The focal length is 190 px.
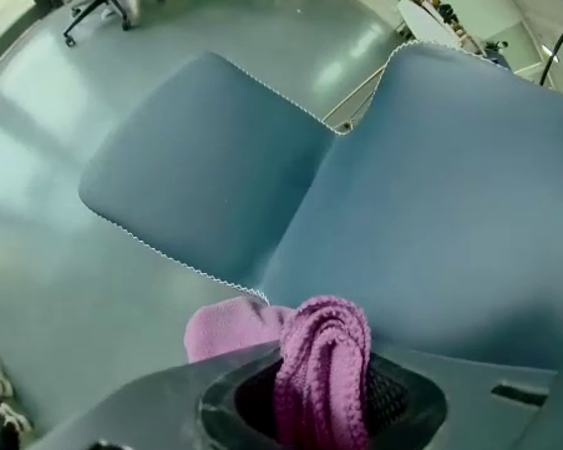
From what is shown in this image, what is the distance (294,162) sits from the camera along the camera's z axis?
34.8 centimetres

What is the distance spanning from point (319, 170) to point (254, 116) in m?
0.159

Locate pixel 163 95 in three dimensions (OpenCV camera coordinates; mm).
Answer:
(-229, -247, 306)

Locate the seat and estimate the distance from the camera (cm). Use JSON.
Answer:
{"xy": [212, 165], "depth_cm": 31.8}

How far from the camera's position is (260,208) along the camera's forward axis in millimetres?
331

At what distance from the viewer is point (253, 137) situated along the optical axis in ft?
1.097

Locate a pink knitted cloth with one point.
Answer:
(318, 375)

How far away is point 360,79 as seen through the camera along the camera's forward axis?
3.606 feet

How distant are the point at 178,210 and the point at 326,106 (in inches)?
39.93

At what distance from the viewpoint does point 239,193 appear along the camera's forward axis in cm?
32.5

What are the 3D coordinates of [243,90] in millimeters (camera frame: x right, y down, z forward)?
(-81, -263, 337)

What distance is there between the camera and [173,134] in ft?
1.008

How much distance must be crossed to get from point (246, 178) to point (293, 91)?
0.877 metres

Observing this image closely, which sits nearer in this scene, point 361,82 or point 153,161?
point 153,161

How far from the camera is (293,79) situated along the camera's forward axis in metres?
0.931

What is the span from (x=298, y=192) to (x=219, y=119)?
19.7cm

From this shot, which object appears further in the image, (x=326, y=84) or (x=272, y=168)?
(x=326, y=84)

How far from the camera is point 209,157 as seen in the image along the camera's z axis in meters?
0.317
